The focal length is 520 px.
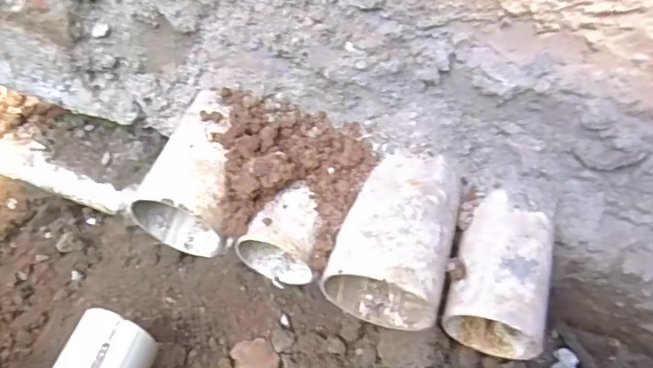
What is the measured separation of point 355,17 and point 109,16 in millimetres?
329

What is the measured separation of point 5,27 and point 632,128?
2.480 feet

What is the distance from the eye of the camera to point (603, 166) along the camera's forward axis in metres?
0.55

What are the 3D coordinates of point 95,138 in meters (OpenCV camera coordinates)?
(-0.424, -0.084, 0.918)

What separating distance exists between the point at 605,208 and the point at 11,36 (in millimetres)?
769

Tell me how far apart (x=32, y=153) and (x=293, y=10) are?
2.175 ft

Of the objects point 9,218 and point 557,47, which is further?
point 9,218

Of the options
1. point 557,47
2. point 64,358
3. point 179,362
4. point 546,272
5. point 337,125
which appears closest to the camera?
point 557,47

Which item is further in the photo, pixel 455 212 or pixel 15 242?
pixel 15 242

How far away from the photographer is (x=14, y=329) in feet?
2.81

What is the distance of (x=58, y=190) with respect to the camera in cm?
94.2

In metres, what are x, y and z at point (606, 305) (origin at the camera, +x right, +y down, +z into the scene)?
(0.343, 0.147, 0.679)

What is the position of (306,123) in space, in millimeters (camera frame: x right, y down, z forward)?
(-24, -71, 597)

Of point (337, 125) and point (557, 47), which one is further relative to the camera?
point (337, 125)

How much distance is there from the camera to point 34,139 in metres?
0.95

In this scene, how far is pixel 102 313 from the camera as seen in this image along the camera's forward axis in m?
0.70

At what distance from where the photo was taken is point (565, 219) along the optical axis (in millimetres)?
590

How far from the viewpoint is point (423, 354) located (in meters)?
0.68

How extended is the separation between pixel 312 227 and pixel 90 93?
39.4 cm

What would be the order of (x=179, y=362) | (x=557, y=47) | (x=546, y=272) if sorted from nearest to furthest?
(x=557, y=47)
(x=546, y=272)
(x=179, y=362)

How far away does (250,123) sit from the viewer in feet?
1.93

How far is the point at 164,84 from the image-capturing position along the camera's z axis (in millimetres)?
664

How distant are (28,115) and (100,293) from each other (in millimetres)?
400
